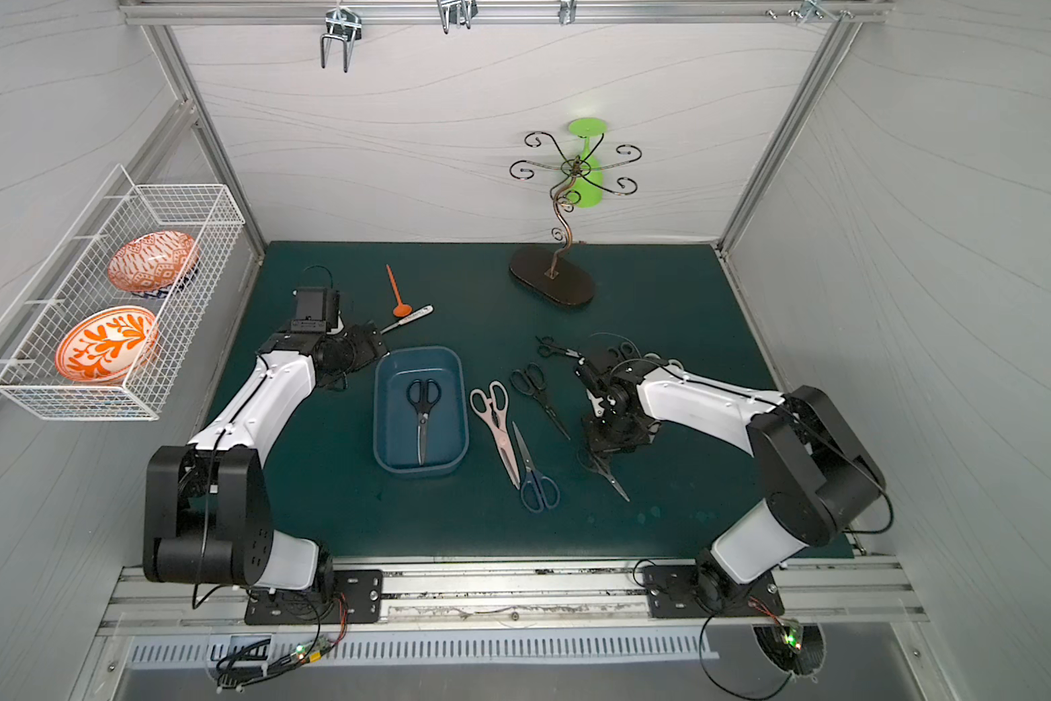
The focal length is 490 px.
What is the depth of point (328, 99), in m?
0.970
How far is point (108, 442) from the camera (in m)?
0.744
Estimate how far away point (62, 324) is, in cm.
63.1
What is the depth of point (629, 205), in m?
1.196
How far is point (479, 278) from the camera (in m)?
1.170
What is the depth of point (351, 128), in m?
1.014
